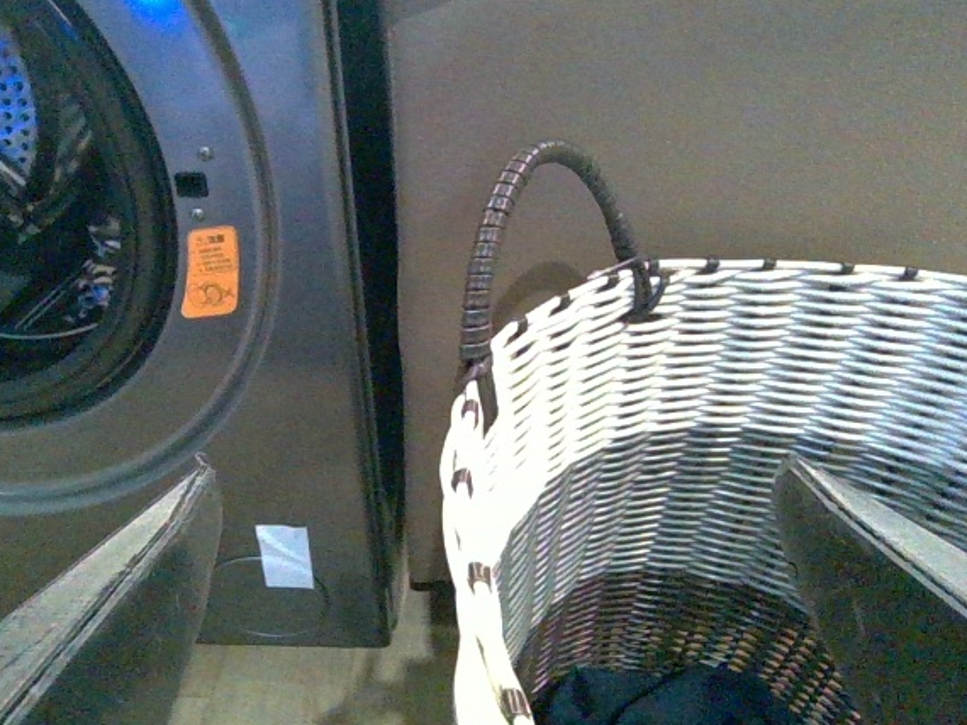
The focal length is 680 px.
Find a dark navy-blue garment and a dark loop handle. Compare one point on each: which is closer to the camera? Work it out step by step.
Dark navy-blue garment: at (701, 695), depth ≈ 49.7 cm
Dark loop handle: at (553, 151), depth ≈ 31.0 cm
Depths: 31.0 < 49.7
Closer: dark loop handle
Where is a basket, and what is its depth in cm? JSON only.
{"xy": [630, 418], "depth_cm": 42.3}
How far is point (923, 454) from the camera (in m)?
0.420
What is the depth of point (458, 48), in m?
0.374
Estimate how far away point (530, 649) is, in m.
0.479
